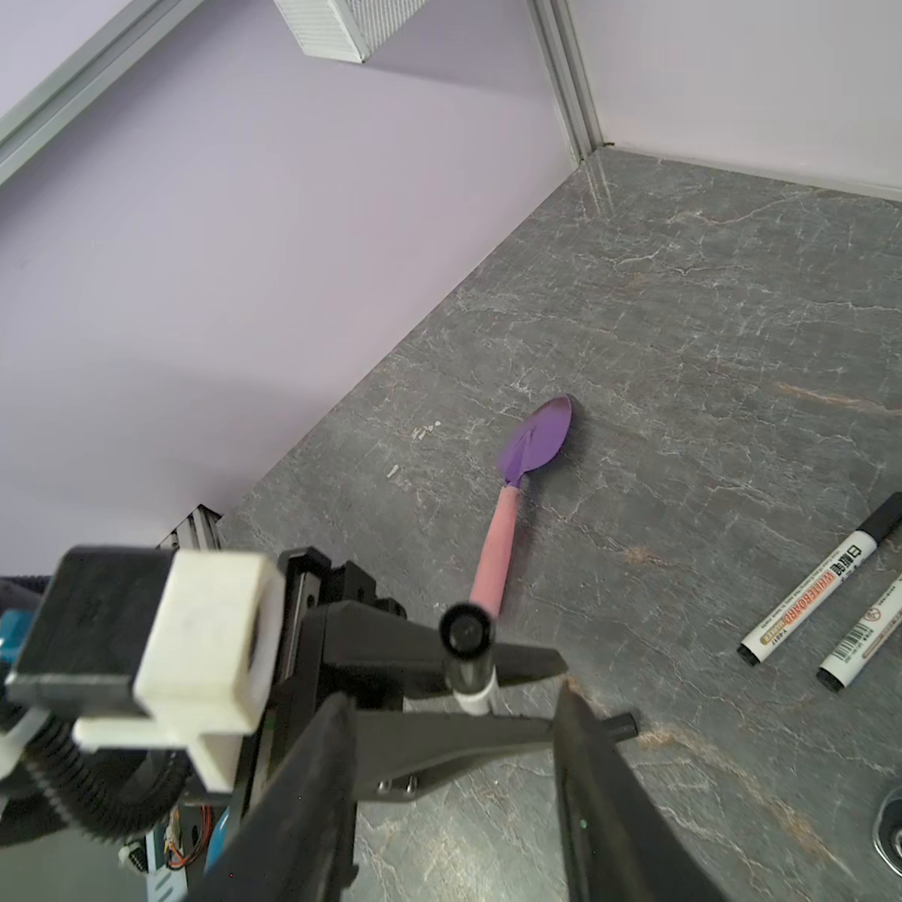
Please tell me the depth of the cap at (892, 512) as seen from the camera. (Unit: centimeters) Round it.
approximately 31 cm
quick check: the purple spade at (537, 443) left or right of the tool tip
right
side-to-side offset of the cap at (892, 512) from fingertips
(Unit: centimeters) Round it.
27 cm to the right
